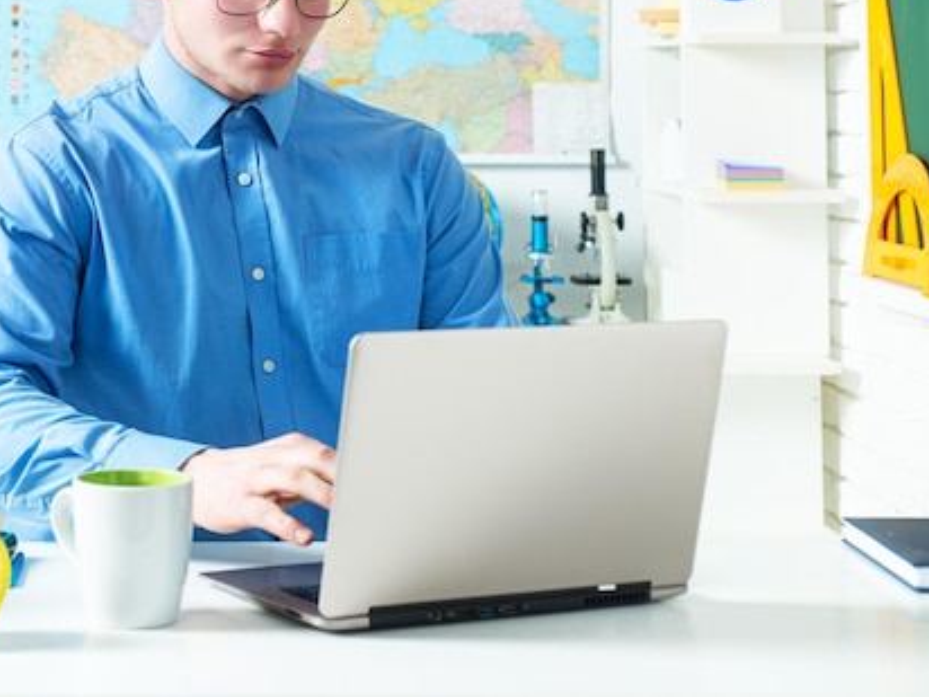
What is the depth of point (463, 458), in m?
1.23
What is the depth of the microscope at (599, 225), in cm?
336.5
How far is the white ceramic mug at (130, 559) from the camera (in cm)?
122.3
